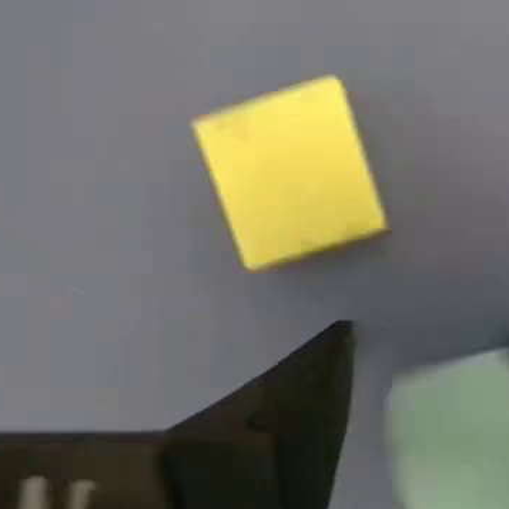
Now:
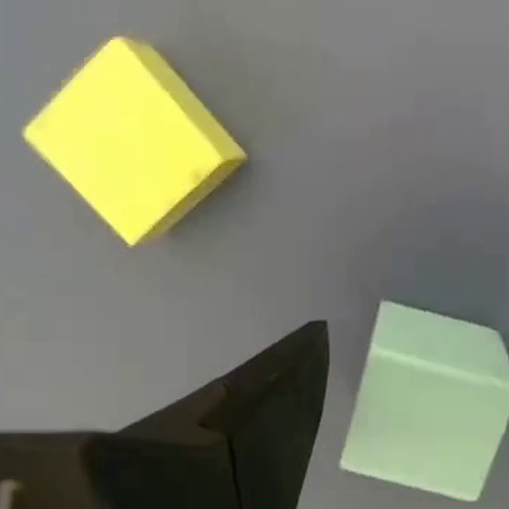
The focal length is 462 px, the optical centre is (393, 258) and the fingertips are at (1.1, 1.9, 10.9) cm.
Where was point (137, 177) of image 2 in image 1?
[290, 210]
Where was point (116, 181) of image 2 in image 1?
[266, 205]
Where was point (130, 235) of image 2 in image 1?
[252, 258]
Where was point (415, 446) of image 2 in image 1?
out of view
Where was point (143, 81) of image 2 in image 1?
[337, 130]
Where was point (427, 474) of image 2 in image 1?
out of view
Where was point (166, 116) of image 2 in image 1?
[345, 168]
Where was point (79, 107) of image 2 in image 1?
[265, 128]
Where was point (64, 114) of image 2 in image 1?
[248, 129]
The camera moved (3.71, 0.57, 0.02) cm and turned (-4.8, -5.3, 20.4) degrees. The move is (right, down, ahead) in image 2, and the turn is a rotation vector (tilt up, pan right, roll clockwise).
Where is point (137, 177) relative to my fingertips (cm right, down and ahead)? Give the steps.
In image 1: (290, 210)
Lens distortion: small
Corrected for the turn = (290, 210) rotated by (4.8, 5.3, -20.4) degrees = (316, 204)
Shift in x = 316 - 137 = 179 px
Pixels from centre = 316 - 393 = -77 px
Depth = (focal length × move right - pixels from centre × move ahead) / shift = (462 × 3.71 - (-77) × 0.02) / 179 = (1714.02 - (-1.54)) / 179 = 1715.56 / 179 = 9.6 cm
Right of the camera = (x - centre x) × depth / focal length = (137 - 393) × 9.6 / 462 = -5.3 cm
Down from the camera = (y - centre y) × depth / focal length = (177 - 258) × 9.6 / 462 = -1.7 cm
Offset = (right, down, depth) - fingertips = (-5.3, -1.7, 9.6) - (1.1, 1.9, 10.9) = (-6.4, -3.6, -1.3) cm
Would closing now pinch that exact spot? no
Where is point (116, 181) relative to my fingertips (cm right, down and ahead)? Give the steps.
In image 1: (266, 205)
Lens distortion: small
Corrected for the turn = (266, 205) rotated by (4.8, 5.3, -20.4) degrees = (292, 208)
Shift in x = 292 - 116 = 176 px
Pixels from centre = 292 - 393 = -101 px
Depth = (focal length × move right - pixels from centre × move ahead) / shift = (462 × 3.71 - (-101) × 0.02) / 176 = (1714.02 - (-2.02)) / 176 = 1716.04 / 176 = 9.8 cm
Right of the camera = (x - centre x) × depth / focal length = (116 - 393) × 9.8 / 462 = -5.9 cm
Down from the camera = (y - centre y) × depth / focal length = (181 - 258) × 9.8 / 462 = -1.6 cm
Offset = (right, down, depth) - fingertips = (-5.9, -1.6, 9.8) - (1.1, 1.9, 10.9) = (-7.0, -3.5, -1.1) cm
Would closing now pinch that exact spot? no
